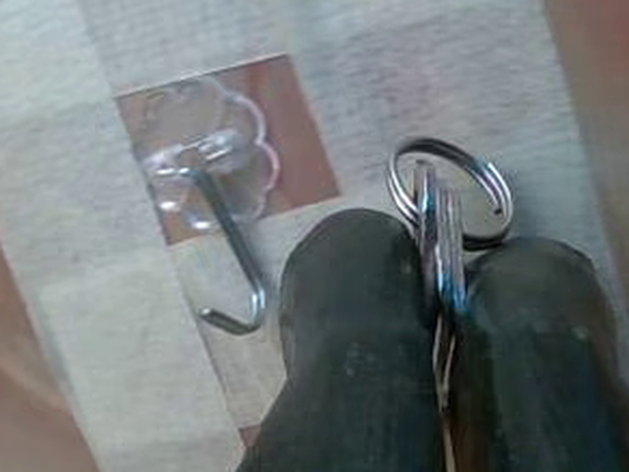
- Is pixel (26, 89) or pixel (483, 289) the nearer one? Use a full sentence.
- Of pixel (483, 289) and pixel (26, 89), the one nearer the lens is pixel (483, 289).
- In terms of distance from the camera, does pixel (207, 33) exceed pixel (3, 216)? Write 1 for yes and 0 for no.
- 0
- Quick check: how far is pixel (606, 91) from pixel (26, 89)? Use a full sentence.
- The segment joining pixel (606, 91) and pixel (26, 89) has a length of 81 mm.
- If I'm looking through this camera, how far away is pixel (123, 201)? Use a full sentence.
- By my estimate, pixel (123, 201) is 129 mm from the camera.
- Compared with pixel (72, 311), is pixel (606, 91) closer to the camera? Write 1 for yes and 0 for no.
- 1
